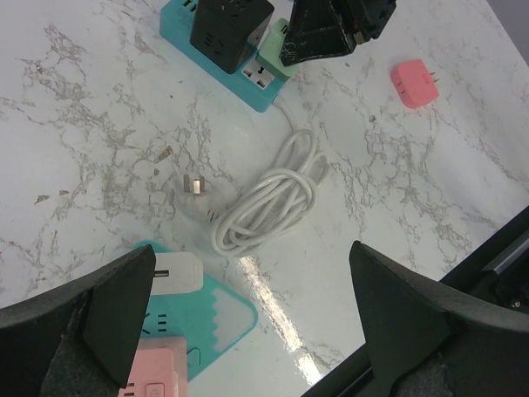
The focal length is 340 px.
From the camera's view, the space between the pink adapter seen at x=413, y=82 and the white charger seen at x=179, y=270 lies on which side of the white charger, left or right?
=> right
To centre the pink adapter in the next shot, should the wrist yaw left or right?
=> right
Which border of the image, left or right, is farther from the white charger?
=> right
